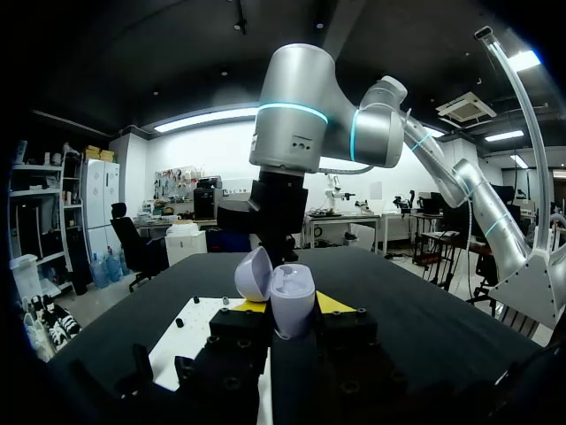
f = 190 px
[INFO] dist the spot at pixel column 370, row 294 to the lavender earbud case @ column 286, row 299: 30.1 cm
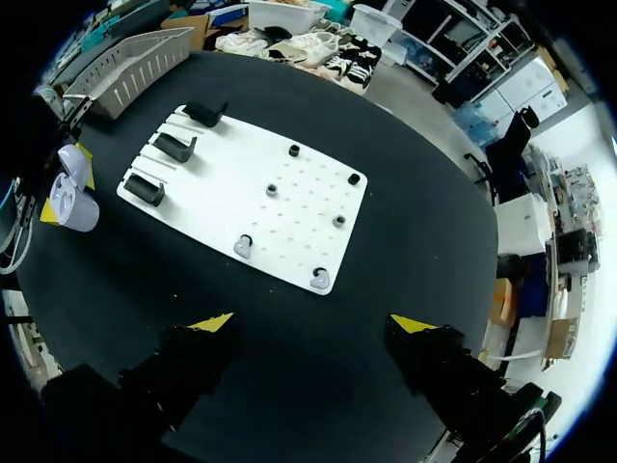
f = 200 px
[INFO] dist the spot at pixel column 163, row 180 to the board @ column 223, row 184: 8.0 cm
